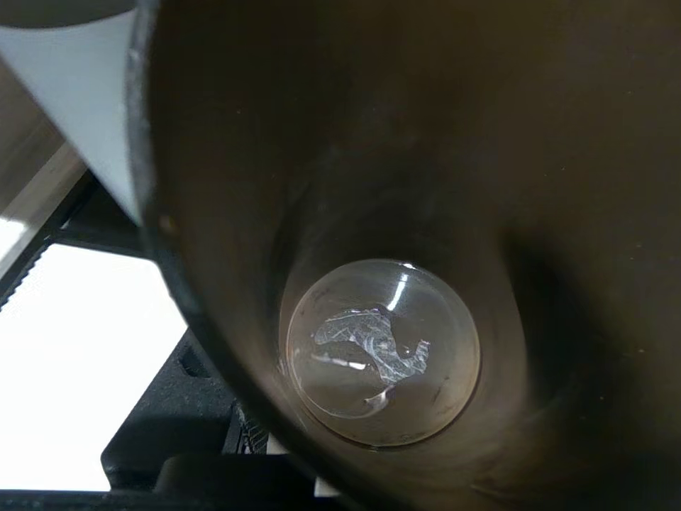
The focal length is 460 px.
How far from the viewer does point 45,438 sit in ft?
0.582

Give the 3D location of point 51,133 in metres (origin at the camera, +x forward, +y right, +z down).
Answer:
(0.301, -0.183, -0.077)

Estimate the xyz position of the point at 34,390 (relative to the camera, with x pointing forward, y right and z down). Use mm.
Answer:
(189, -123, 55)

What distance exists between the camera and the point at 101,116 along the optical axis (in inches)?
6.79

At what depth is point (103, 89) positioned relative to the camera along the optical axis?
0.532 feet

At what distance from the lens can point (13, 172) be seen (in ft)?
0.918

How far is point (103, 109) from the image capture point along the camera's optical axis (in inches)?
6.67

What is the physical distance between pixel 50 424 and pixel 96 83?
0.128 metres

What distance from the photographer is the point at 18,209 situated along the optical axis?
0.277 meters

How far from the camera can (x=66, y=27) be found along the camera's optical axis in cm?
14.3

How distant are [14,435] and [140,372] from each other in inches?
1.89

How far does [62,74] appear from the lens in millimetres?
156

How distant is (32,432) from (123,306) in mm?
58

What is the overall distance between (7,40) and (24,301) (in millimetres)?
117

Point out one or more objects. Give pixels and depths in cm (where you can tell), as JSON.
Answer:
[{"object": "dark cup", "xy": [404, 178]}, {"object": "white cup", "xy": [79, 79], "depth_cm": 15.8}]
